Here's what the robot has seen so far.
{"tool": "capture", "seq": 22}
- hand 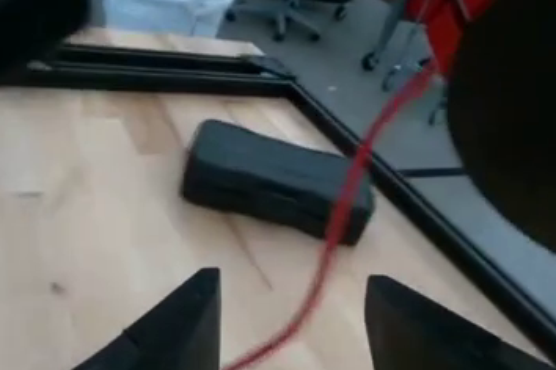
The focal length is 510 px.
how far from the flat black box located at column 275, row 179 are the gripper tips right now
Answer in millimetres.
293 millimetres
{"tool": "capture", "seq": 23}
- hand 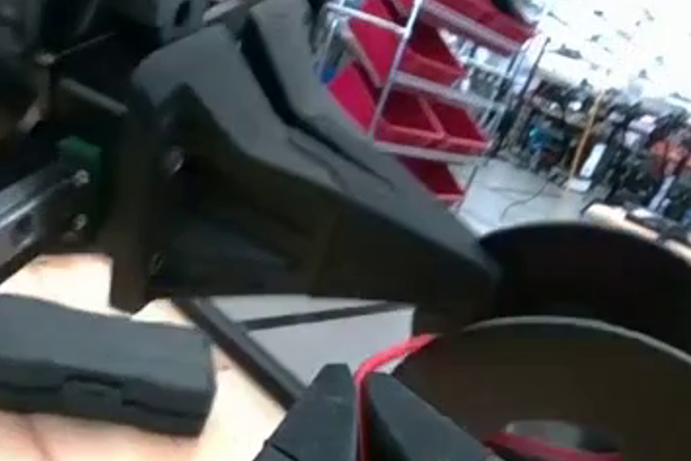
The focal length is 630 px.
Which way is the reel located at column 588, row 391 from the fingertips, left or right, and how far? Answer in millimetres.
right: 46 millimetres
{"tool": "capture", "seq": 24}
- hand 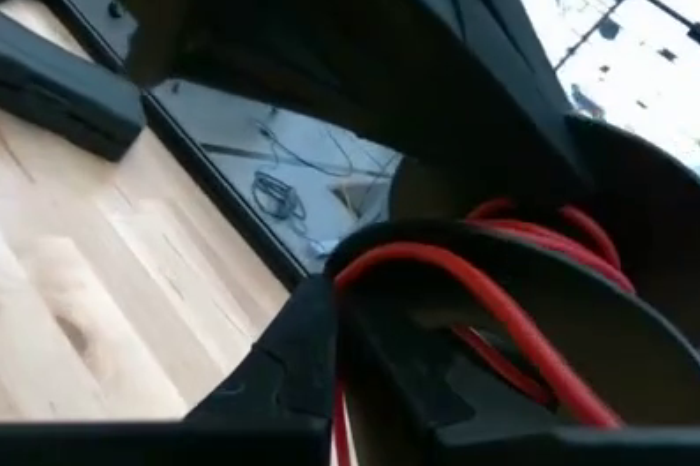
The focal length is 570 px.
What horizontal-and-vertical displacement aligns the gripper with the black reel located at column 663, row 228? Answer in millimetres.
right: 55 millimetres / up: 17 millimetres
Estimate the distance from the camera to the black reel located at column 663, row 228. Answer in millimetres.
99 millimetres
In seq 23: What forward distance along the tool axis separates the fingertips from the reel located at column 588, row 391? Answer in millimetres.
11 millimetres
